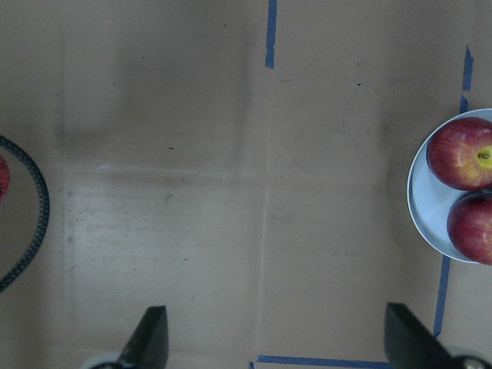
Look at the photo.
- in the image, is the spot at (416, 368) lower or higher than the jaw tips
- Lower.
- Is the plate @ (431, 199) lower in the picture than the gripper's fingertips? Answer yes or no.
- No.
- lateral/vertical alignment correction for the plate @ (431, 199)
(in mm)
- Right 208mm / up 13mm.
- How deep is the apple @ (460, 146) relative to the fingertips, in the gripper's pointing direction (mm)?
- 213mm.
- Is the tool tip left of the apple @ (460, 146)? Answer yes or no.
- Yes.
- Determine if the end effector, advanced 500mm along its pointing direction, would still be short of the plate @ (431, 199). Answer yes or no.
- No.
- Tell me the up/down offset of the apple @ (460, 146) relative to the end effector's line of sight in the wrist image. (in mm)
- Up 76mm.
